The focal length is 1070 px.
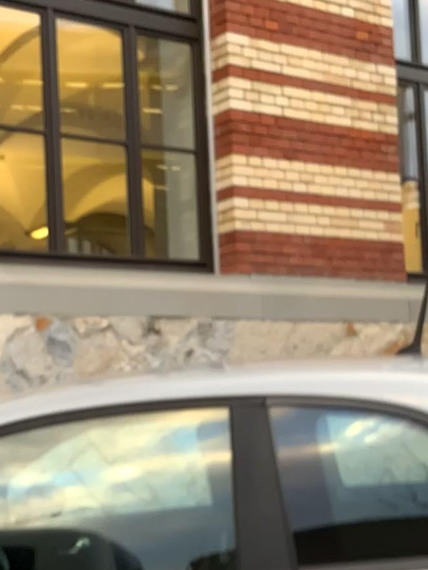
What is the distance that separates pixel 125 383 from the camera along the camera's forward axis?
239cm

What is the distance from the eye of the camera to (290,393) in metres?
2.29

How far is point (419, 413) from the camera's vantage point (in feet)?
7.45

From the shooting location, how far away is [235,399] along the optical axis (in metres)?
2.30

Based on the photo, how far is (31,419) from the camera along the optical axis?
2.37 metres

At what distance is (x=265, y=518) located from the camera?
2354mm
